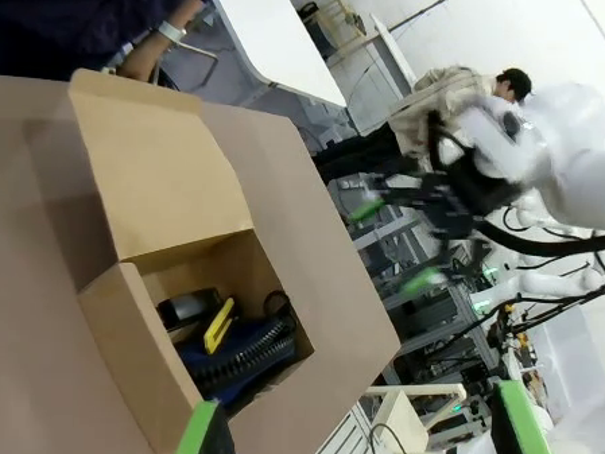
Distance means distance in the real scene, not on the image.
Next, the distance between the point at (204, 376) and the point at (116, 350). 9.1 centimetres
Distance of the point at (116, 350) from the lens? 44.4 centimetres
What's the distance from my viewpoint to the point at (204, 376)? 44.5 centimetres
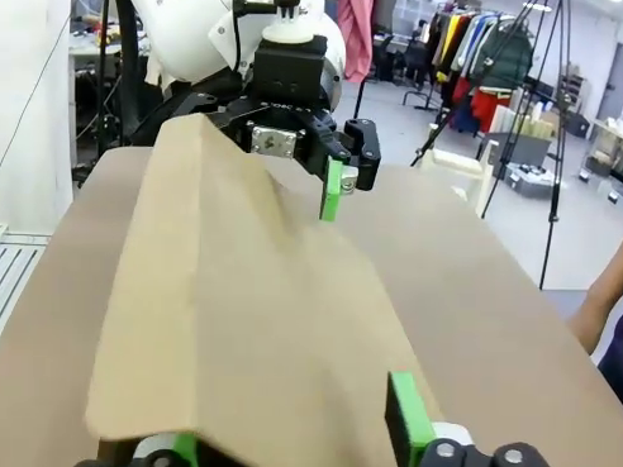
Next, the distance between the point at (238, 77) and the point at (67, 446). 32.6 centimetres
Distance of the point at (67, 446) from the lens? 26.2 centimetres
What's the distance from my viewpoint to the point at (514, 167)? 353.7 centimetres
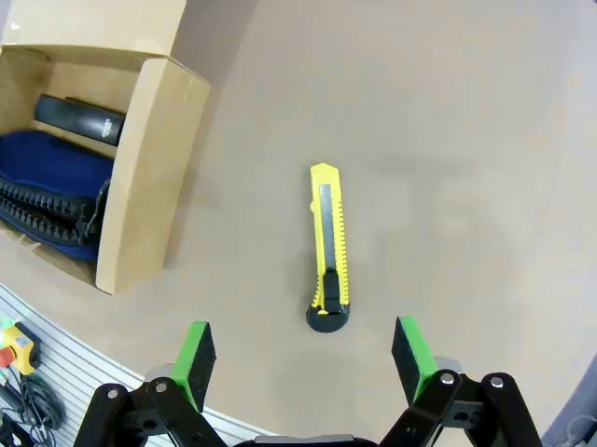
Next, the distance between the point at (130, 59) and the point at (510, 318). 42.4 centimetres
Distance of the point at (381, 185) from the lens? 27.9 centimetres
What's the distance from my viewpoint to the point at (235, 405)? 34.0 centimetres
